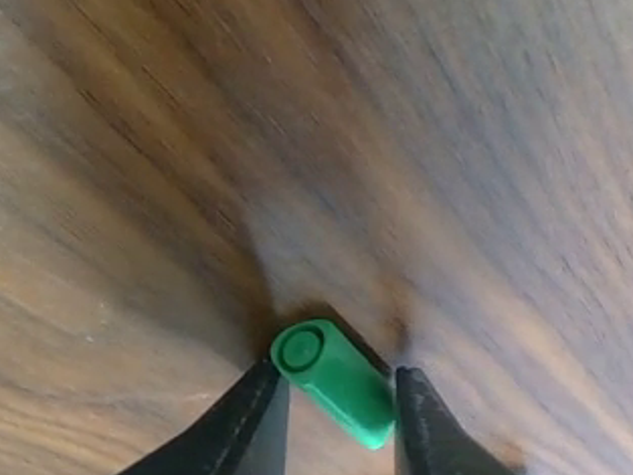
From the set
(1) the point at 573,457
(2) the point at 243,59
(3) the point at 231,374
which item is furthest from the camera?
(1) the point at 573,457

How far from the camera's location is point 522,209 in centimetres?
11.8

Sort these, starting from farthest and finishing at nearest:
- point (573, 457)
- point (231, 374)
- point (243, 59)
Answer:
point (573, 457) → point (231, 374) → point (243, 59)

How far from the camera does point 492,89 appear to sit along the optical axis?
100 mm

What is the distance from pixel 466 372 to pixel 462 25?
0.269ft

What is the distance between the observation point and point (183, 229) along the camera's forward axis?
116mm

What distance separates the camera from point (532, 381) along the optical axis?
15.9 cm

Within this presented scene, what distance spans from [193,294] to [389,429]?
4.7cm

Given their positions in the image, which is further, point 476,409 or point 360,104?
point 476,409

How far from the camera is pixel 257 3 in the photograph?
0.289 feet

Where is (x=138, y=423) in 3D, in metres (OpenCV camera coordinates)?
(-0.035, 0.037, 0.159)

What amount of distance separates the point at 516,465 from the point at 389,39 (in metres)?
0.13

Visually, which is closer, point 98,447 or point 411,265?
point 411,265

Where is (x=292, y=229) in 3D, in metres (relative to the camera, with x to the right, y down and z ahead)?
(-0.003, -0.001, 0.117)

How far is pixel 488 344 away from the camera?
14.6cm

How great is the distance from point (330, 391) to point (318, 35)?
0.216 ft

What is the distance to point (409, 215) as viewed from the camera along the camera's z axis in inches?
4.60

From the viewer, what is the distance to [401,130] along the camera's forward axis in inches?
4.09

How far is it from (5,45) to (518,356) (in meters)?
0.10

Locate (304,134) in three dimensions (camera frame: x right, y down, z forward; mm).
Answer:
(-1, -13, 103)

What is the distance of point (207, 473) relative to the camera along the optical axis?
0.09m

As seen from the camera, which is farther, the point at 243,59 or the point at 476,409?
the point at 476,409
